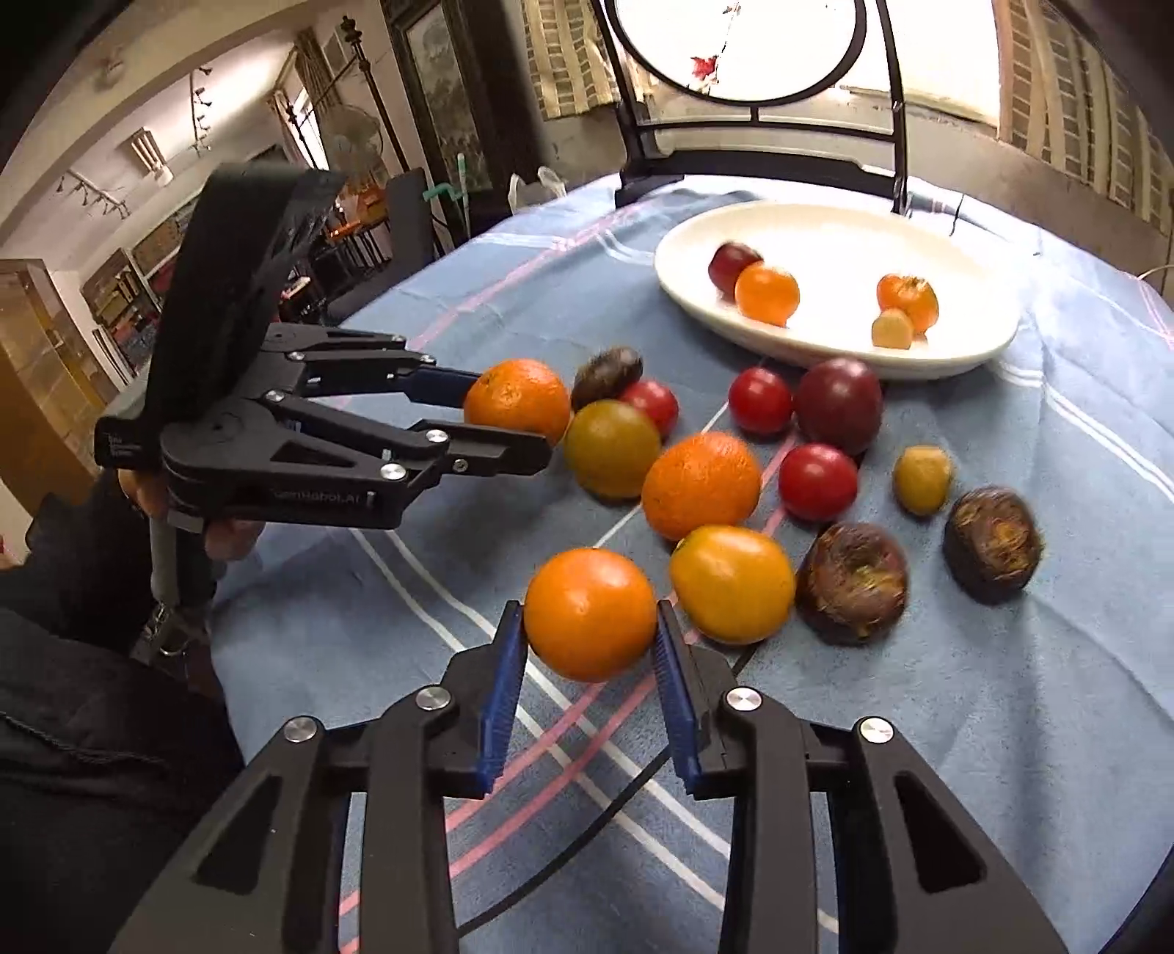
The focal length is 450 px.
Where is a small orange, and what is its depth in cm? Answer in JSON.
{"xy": [519, 395], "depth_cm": 17.5}
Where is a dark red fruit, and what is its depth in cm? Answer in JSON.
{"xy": [760, 395], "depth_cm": 18.2}
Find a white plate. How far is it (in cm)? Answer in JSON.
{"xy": [837, 253], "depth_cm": 28.7}
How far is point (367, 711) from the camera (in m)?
0.148
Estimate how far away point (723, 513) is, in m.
0.146
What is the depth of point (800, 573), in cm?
14.2
